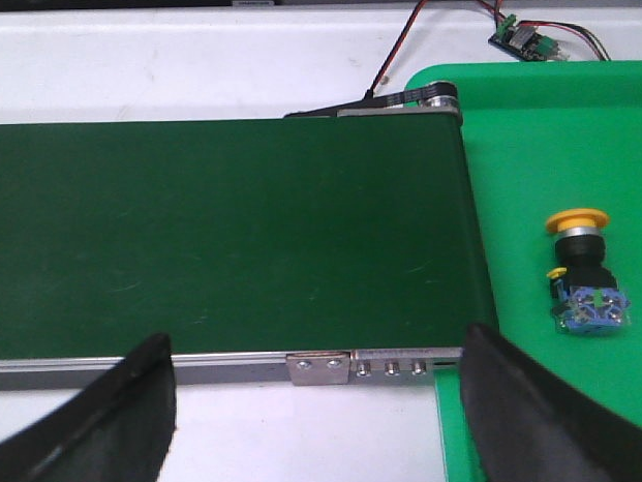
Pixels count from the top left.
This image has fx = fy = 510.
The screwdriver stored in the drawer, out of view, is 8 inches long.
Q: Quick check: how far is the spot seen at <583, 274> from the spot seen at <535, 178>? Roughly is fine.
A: As the crow flies, the spot seen at <583, 274> to the spot seen at <535, 178> is 9 centimetres.
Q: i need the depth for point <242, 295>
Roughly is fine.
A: The camera sees point <242, 295> at a depth of 27 centimetres.
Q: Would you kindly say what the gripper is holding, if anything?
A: Nothing
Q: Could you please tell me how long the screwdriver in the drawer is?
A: The screwdriver in the drawer is 8 inches long.
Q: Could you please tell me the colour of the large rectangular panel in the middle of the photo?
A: Dark green
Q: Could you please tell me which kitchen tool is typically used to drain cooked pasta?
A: A colander
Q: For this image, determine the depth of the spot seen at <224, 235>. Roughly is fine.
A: The range from the camera to the spot seen at <224, 235> is 28 centimetres.
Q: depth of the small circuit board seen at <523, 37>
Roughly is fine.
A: The camera sees the small circuit board seen at <523, 37> at a depth of 42 centimetres.
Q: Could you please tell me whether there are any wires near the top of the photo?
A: Yes, there are wires near the top of the photo.
